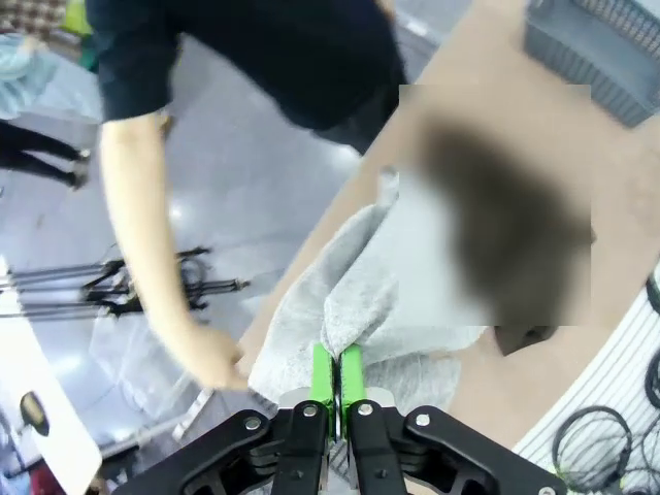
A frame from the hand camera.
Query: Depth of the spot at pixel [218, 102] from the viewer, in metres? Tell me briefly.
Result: It's 1.92 meters away.
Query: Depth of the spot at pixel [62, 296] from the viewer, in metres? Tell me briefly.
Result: It's 2.46 meters away.
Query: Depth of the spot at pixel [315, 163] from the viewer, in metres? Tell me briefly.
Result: It's 1.70 meters away.
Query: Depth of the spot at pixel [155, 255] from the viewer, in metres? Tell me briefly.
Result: It's 0.45 meters away.
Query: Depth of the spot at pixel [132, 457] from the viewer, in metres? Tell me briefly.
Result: It's 2.20 meters away.
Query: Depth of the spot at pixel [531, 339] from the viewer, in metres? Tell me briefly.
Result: It's 0.59 meters away.
